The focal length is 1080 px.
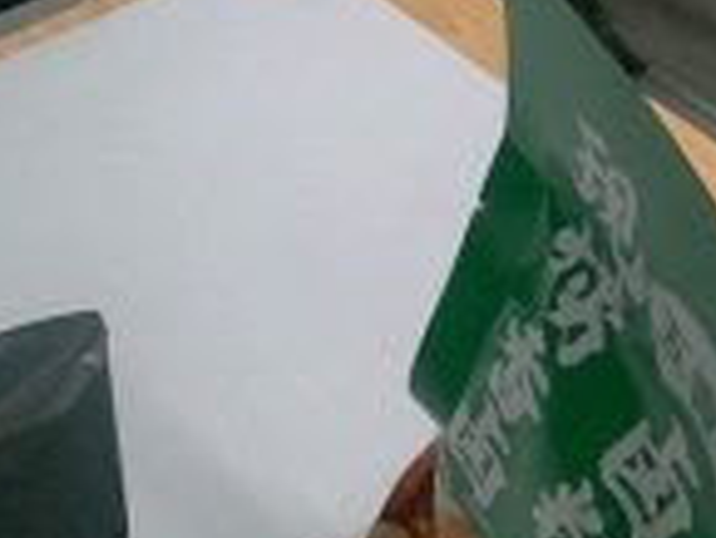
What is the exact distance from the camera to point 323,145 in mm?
488

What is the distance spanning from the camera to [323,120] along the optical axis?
1.638ft

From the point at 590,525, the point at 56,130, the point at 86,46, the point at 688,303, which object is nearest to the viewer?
the point at 688,303

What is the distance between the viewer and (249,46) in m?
0.537

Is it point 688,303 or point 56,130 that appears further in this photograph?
point 56,130

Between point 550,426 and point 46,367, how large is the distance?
0.129 m

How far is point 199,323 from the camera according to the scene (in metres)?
0.425

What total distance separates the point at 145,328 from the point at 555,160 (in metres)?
0.267

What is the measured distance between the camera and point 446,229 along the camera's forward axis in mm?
452

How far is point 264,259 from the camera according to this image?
0.445 metres

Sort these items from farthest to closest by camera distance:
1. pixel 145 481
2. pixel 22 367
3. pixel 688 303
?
pixel 145 481, pixel 688 303, pixel 22 367

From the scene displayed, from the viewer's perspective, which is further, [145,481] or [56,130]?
[56,130]

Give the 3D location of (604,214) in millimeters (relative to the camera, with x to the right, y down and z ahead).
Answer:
(41, -9, 174)

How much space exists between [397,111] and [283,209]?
0.078m

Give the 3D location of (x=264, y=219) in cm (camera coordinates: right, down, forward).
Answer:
(-3.7, -2.0, 46.1)

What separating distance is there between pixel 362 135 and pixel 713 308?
35.9cm

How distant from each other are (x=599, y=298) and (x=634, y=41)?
1.473m

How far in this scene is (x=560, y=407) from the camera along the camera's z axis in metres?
0.193

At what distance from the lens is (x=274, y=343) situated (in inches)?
16.43

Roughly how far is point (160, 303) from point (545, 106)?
0.274 metres

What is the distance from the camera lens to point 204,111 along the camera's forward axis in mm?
506

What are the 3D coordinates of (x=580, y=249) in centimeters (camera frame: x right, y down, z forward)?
(4.0, -0.4, 18.8)

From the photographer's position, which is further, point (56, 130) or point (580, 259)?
point (56, 130)
